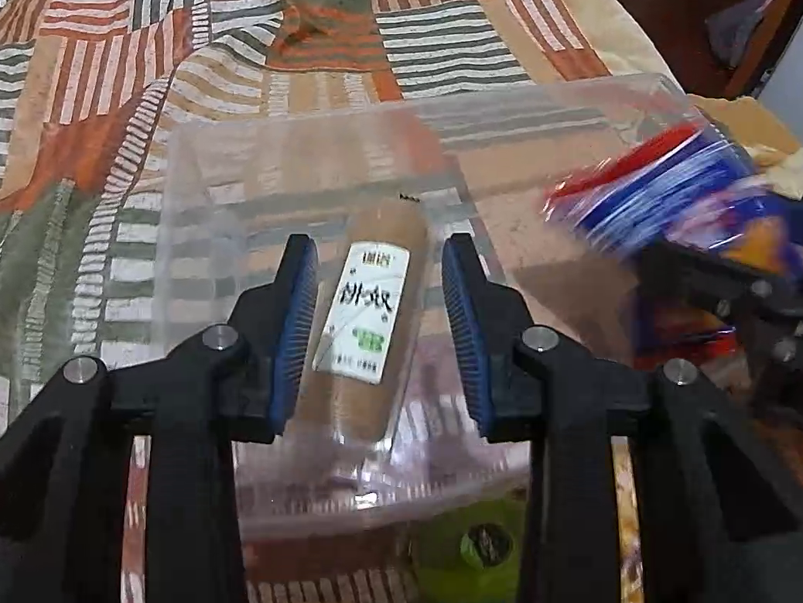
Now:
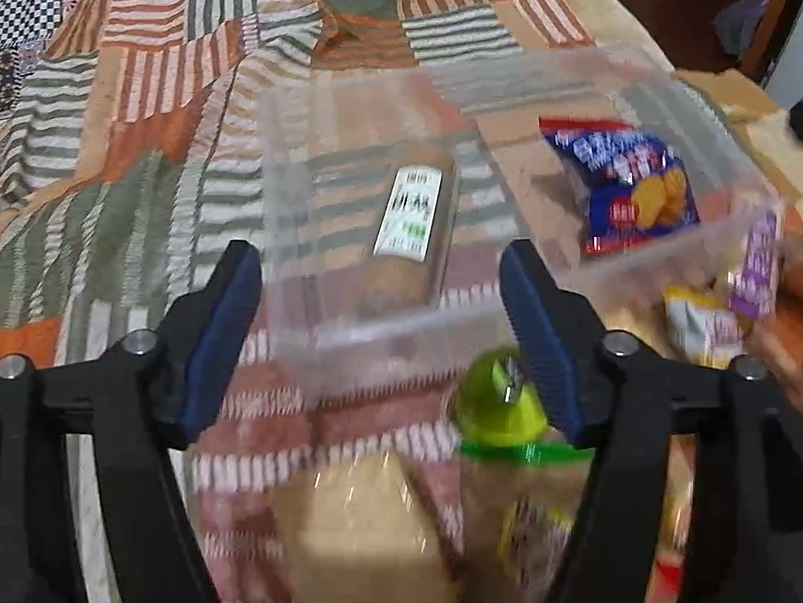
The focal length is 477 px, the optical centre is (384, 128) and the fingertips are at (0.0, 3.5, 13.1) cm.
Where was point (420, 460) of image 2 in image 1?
out of view
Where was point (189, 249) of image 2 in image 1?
[95, 315]
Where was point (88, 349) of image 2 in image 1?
out of view
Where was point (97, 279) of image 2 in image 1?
out of view
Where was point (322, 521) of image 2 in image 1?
out of view
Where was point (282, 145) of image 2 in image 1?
[204, 188]
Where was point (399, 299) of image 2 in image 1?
[346, 431]
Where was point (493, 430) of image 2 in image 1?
[455, 591]
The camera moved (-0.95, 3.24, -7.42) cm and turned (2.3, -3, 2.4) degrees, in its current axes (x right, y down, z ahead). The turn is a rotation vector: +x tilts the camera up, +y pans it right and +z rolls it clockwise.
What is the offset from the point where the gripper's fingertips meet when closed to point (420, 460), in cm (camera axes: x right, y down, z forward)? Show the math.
Match in image 1: out of view, so can't triangulate
Estimated depth ≈ 17.2 cm
Right of the camera ≈ 1.6 cm
Down from the camera ≈ 14.6 cm
From the fingertips = (right, down, depth) - fingertips = (1.6, 14.6, 17.2) - (0.0, 3.5, 13.1) = (1.6, 11.1, 4.1) cm
Would the fingertips close on that exact spot? no
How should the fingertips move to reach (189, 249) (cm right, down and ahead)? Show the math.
Match in image 1: (95, 315)
Lens distortion: too large to triangulate
Estimated depth ≈ 27.0 cm
Right of the camera ≈ -12.0 cm
Down from the camera ≈ 7.5 cm
From the fingertips = (right, down, depth) - fingertips = (-12.0, 7.5, 27.0) - (0.0, 3.5, 13.1) = (-12.0, 4.0, 13.9) cm
Would the fingertips close on that exact spot? no
